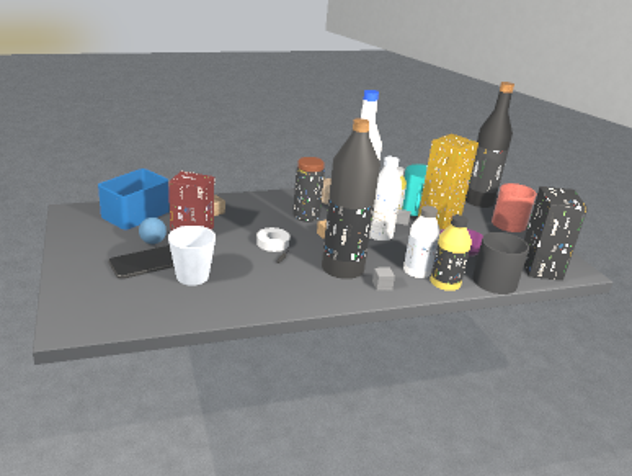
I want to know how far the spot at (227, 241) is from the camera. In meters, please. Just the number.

1.32

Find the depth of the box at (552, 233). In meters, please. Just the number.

1.25

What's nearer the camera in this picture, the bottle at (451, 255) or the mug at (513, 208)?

bottle

